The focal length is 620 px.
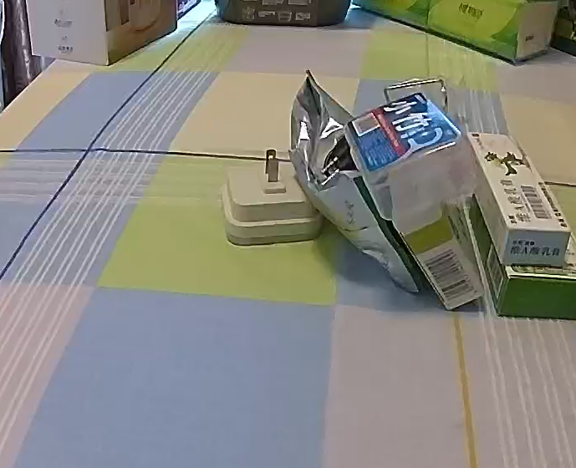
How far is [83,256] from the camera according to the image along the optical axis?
400mm

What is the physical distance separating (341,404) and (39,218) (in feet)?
0.89

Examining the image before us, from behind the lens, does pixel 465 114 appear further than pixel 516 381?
Yes

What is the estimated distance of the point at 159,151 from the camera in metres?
0.51

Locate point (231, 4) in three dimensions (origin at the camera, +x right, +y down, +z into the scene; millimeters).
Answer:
(-77, -291, 753)

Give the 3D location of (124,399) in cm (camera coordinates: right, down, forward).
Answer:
(-8.5, 8.1, 30.2)

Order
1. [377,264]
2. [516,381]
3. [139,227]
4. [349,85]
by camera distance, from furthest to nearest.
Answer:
[349,85]
[139,227]
[377,264]
[516,381]

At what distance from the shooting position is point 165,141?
0.53 metres

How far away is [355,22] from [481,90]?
9.16 inches

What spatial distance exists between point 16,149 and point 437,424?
0.44 meters

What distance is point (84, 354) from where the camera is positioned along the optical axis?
32.8 cm

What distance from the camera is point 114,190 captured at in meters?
0.47

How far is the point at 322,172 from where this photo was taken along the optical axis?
40.3cm

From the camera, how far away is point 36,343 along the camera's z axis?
33.4 centimetres

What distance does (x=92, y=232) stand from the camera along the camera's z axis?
422mm

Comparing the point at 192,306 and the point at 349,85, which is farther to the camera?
the point at 349,85

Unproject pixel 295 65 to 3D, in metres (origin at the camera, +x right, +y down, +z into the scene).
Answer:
(0.005, -0.182, 0.658)

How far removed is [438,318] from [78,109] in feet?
1.35

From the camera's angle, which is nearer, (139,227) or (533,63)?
(139,227)

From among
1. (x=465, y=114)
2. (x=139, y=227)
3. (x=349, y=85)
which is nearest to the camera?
(x=139, y=227)

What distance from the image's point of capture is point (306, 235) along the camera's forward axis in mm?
406

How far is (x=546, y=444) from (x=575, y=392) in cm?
4.3

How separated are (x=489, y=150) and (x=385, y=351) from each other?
16.4cm
